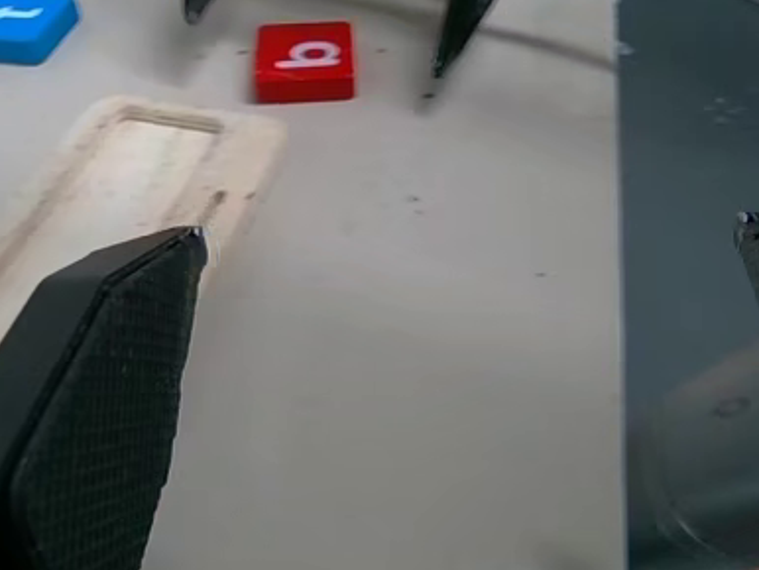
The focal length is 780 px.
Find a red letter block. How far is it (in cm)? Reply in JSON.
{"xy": [307, 65], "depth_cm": 23.2}
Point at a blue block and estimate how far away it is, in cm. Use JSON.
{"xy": [14, 26], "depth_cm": 24.4}
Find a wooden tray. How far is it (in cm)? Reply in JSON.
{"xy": [140, 166], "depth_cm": 20.8}
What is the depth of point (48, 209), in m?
0.195
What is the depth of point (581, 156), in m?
0.218
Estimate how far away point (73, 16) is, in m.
0.258
